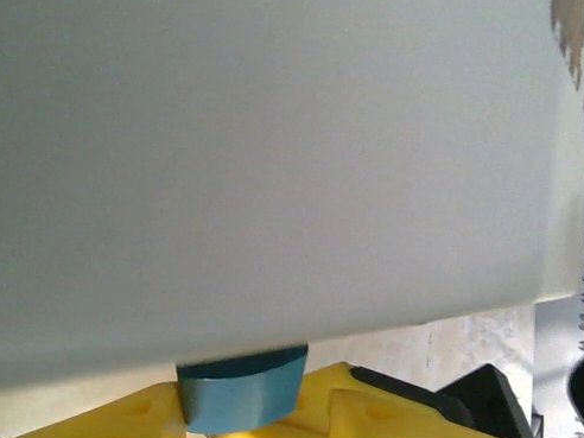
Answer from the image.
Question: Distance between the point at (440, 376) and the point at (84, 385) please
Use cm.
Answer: 25.3 centimeters

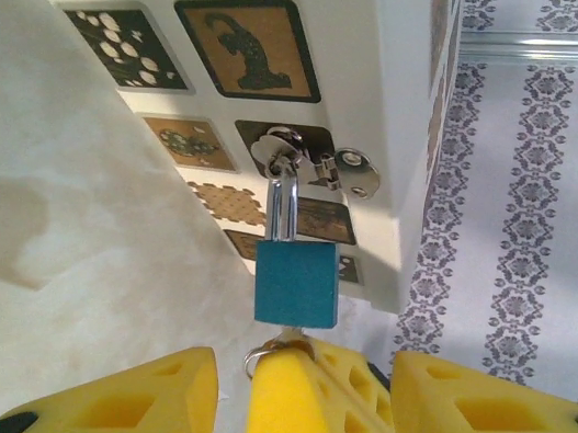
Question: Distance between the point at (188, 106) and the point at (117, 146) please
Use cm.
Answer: 3.1 centimeters

